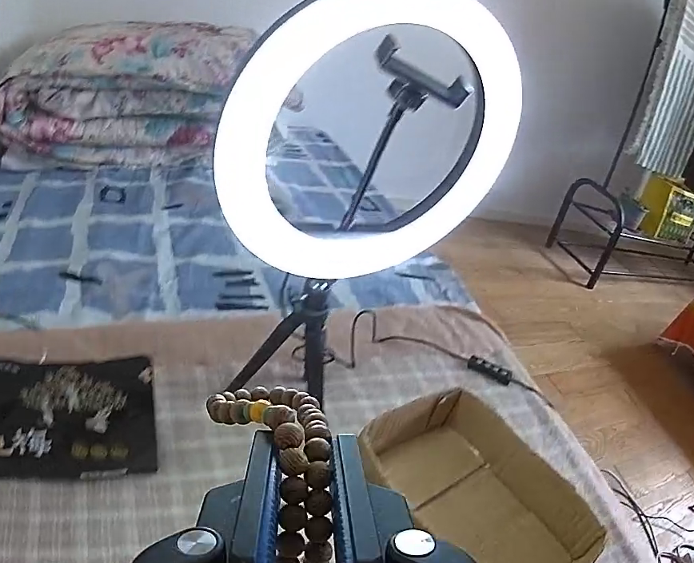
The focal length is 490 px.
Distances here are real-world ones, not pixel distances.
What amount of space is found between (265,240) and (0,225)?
0.723 metres

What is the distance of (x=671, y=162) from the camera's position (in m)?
1.832

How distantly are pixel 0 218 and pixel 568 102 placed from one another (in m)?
2.163

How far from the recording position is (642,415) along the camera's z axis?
4.126ft

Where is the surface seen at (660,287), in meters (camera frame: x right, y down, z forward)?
(1.616, -0.005, 2.170)

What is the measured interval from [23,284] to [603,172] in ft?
8.240

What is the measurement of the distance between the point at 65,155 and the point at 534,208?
2.011 metres

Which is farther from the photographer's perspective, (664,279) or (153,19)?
(664,279)

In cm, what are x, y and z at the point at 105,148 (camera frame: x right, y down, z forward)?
(-55.1, -32.2, 102.0)

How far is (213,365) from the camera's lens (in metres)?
0.588

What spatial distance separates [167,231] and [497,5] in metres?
1.539

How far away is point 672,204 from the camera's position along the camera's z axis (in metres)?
1.905

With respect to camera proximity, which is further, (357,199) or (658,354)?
(658,354)

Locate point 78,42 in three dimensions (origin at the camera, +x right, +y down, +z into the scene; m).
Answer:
(-0.577, -0.549, 0.886)

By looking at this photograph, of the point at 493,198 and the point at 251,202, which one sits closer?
the point at 251,202

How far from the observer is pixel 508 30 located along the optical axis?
169.9 centimetres

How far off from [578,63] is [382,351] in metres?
1.873

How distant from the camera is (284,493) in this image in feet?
0.339

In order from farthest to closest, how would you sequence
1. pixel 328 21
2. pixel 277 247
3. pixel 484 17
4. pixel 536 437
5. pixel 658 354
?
pixel 658 354 → pixel 536 437 → pixel 277 247 → pixel 484 17 → pixel 328 21

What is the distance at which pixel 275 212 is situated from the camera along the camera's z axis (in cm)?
35.3

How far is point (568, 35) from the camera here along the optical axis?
5.801 ft

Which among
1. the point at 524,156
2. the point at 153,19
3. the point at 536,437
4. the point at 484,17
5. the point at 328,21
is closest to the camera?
the point at 328,21

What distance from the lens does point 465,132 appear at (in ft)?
6.301
